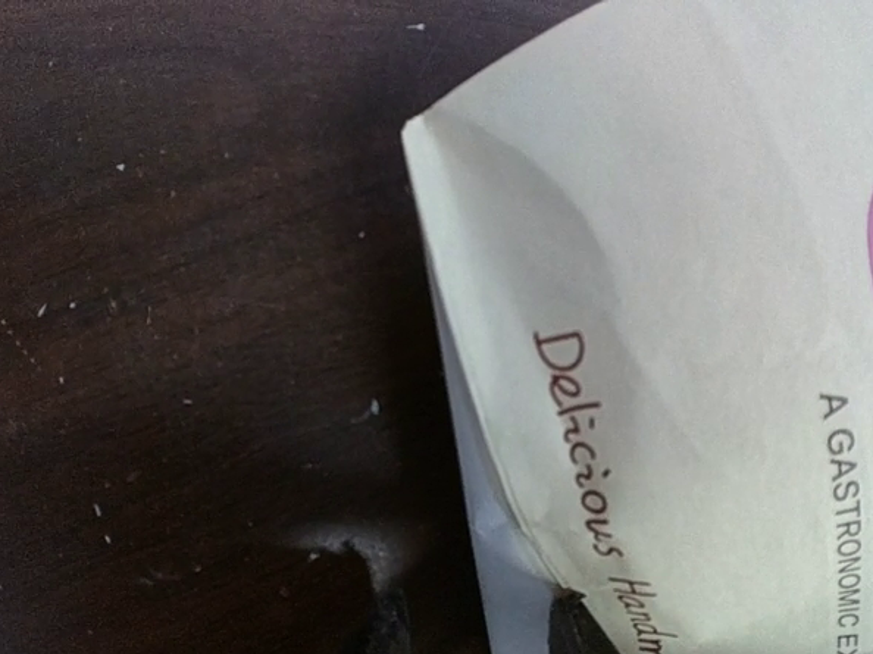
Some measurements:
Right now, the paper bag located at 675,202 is 0.09 metres from the gripper tips.
